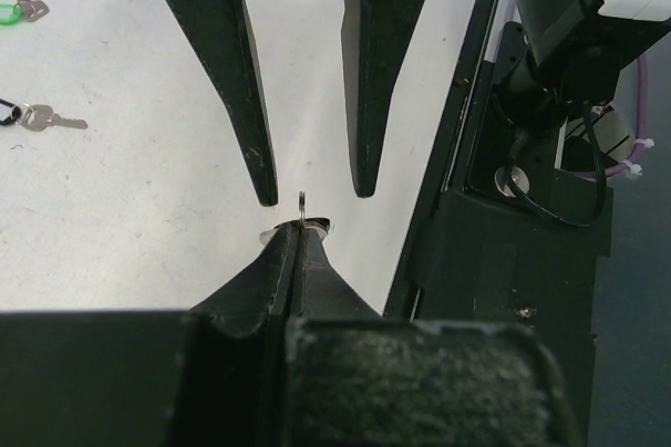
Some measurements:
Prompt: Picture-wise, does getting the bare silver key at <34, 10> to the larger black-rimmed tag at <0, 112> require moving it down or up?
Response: down

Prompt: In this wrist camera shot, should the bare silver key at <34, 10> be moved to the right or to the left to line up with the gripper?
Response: right

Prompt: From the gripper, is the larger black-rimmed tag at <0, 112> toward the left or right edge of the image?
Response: left

